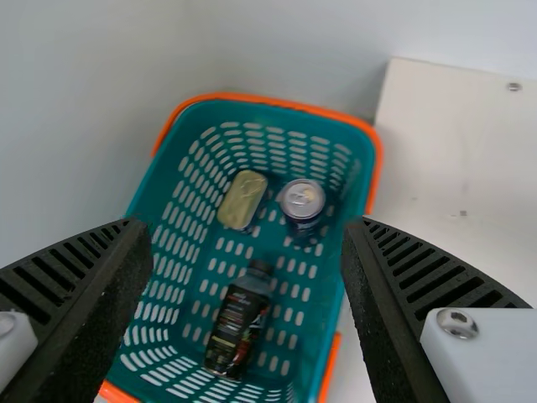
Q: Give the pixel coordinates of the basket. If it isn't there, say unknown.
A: (178, 243)
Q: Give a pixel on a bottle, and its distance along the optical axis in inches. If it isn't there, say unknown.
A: (241, 319), 17.5 in
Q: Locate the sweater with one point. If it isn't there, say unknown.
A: unknown
